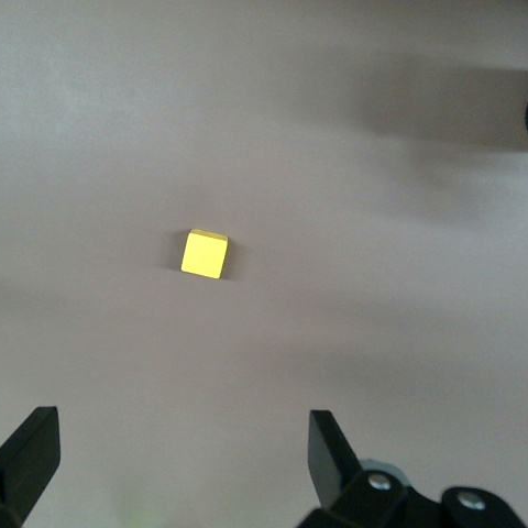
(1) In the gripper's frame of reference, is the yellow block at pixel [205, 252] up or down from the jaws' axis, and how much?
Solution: 3.4 centimeters up
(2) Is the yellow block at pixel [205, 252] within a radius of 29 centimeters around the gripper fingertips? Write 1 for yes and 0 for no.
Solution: 0
